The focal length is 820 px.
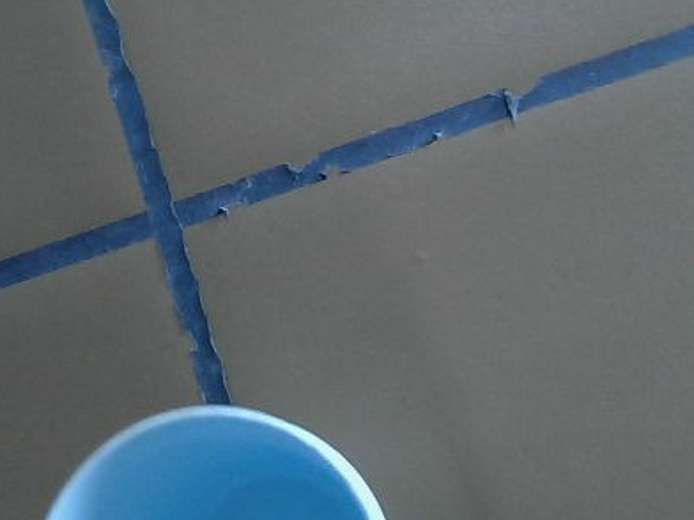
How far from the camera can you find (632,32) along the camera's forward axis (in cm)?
28.2

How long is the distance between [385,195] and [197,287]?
71 mm

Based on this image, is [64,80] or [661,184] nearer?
[661,184]

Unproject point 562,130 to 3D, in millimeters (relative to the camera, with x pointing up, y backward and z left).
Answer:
(43, -278, -71)

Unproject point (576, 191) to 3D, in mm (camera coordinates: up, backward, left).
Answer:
(22, -274, -75)

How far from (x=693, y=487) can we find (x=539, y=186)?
0.350 feet

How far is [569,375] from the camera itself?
263 mm

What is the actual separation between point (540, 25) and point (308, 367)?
5.50 inches

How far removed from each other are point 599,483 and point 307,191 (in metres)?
0.134

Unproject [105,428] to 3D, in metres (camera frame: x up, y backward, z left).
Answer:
(-0.057, -0.270, 0.081)

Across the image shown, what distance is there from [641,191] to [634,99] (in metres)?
0.031

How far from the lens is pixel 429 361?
26.7 cm

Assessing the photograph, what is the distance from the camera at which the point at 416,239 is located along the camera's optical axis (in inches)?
10.81

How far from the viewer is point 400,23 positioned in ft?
0.947

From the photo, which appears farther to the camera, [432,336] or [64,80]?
[64,80]

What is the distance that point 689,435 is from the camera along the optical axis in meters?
0.257

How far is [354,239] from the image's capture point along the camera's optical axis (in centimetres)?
27.6

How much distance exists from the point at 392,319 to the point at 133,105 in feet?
0.388

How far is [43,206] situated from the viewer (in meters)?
0.285

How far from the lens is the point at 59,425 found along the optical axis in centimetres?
27.1
